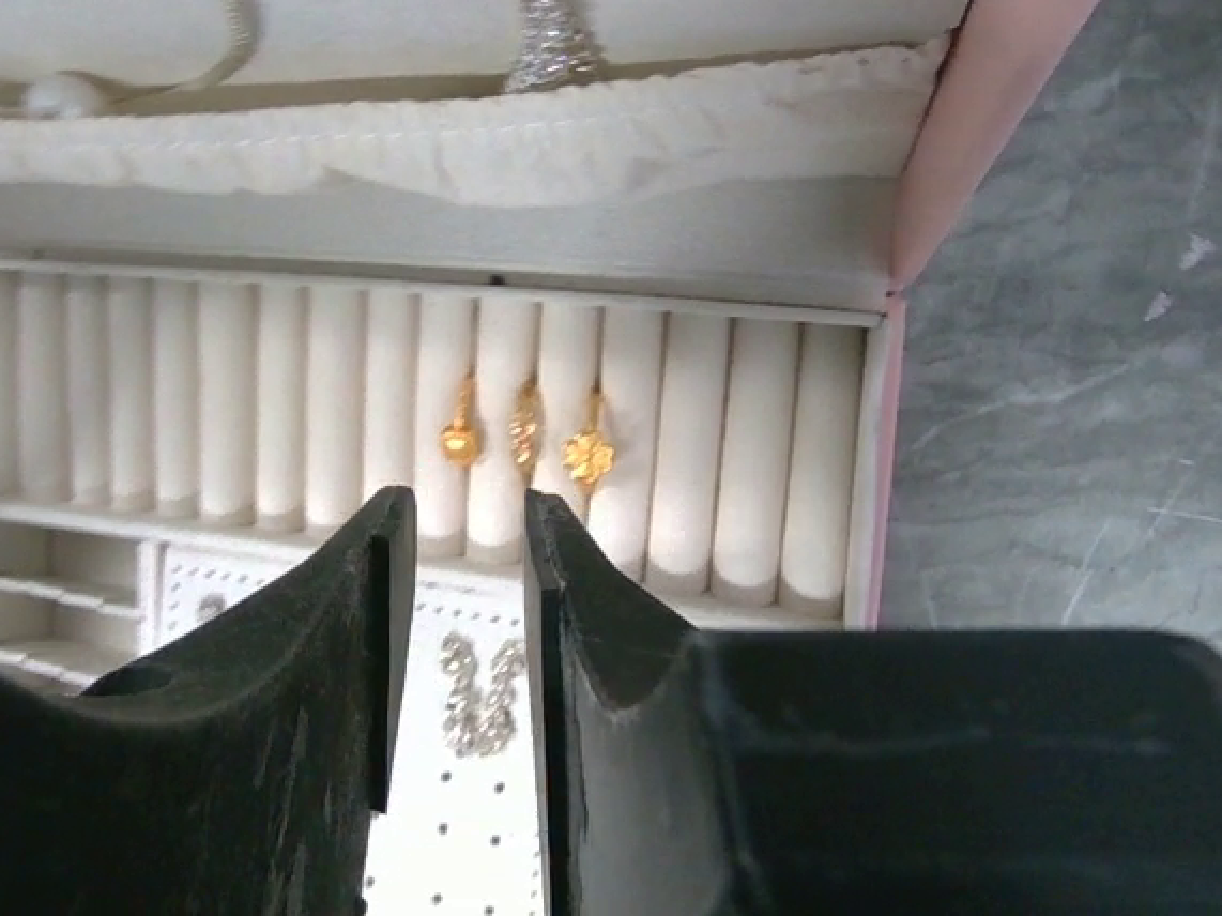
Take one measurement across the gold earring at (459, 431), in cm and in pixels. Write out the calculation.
Physical size ≈ 1.7 cm
Edge pixels: (459, 388), (459, 465)
Size in pixels = 465 - 388 = 77 px
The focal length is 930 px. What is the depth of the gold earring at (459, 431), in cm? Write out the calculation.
Distance from the camera = focal length * physical size / size in pixels = 930 * 1.7 / 77 = 20.5 cm
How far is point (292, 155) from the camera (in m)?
0.153
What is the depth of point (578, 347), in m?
0.196
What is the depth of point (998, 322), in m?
0.234
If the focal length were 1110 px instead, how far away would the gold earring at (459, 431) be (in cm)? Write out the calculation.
Distance from the camera = focal length * physical size / size in pixels = 1110 * 1.7 / 77 = 24.5 cm
